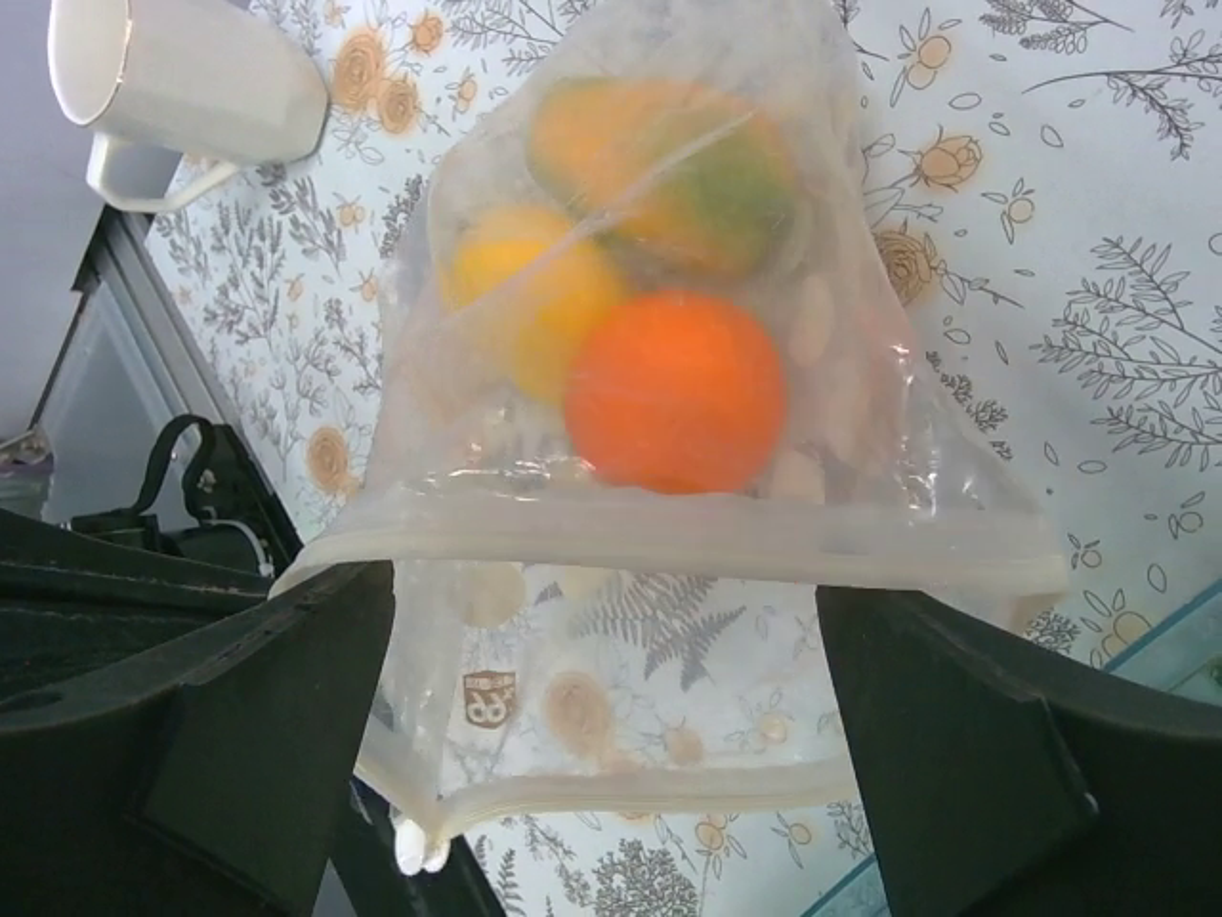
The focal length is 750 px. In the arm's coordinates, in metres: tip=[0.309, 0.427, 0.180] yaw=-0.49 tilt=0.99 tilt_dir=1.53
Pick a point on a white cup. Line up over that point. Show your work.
White cup: at (193, 77)
Going straight down, the gripper lands at: (841, 510)
Gap right in the image ≈ -0.284 m
Gap up in the image ≈ 0.202 m
Image right, in the arm's axes = (cos(yaw), sin(yaw)) = (cos(-0.49), sin(-0.49)) = (0.882, -0.471)
Image up, in the arm's axes = (-sin(yaw), cos(yaw)) = (0.471, 0.882)
Move = gap right × image right + gap up × image up = -0.284 × (0.882, -0.471) + 0.202 × (0.471, 0.882) = (-0.155, 0.312) m
Target = tip + move = (0.309, 0.427) + (-0.155, 0.312) = (0.154, 0.739) m
Length of the move = √((-0.155)² + 0.312²) = 0.348 m
Lined up before the move (within 0.02 m)? 0.348 ≥ 0.02, so no
